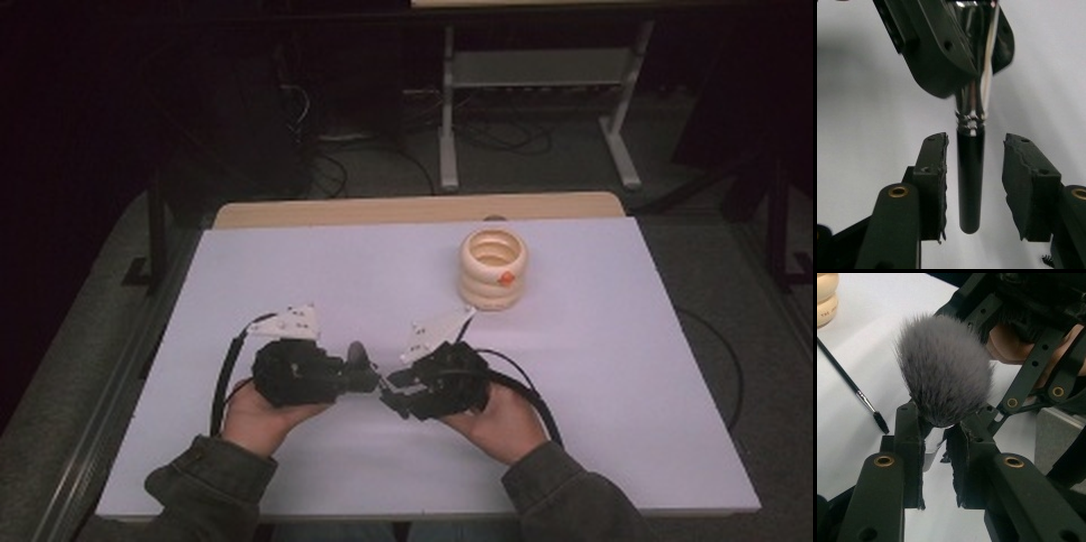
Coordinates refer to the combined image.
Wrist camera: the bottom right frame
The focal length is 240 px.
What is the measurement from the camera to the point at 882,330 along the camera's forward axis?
1.075 ft

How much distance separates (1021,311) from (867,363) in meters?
0.194

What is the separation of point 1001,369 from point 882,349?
174 millimetres

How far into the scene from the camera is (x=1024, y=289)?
0.134m

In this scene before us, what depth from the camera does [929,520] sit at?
0.200 m

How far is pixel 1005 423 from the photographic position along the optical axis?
0.306 meters

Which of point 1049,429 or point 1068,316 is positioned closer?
point 1068,316

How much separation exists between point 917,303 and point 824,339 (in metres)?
0.184

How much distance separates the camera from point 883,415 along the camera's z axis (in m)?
0.244

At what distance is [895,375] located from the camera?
0.932 feet

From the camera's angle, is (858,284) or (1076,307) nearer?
(1076,307)

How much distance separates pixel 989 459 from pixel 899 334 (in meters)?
0.296

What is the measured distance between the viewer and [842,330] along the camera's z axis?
29.7cm

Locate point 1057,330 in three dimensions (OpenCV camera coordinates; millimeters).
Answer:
(54, -40, 136)

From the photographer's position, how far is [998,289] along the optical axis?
0.468 feet

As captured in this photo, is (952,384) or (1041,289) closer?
(952,384)

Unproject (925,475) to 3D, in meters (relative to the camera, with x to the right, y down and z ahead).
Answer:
(-0.025, 0.062, 0.222)

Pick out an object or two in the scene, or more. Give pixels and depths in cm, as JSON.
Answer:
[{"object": "thin black brush", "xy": [843, 376], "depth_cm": 25.1}]
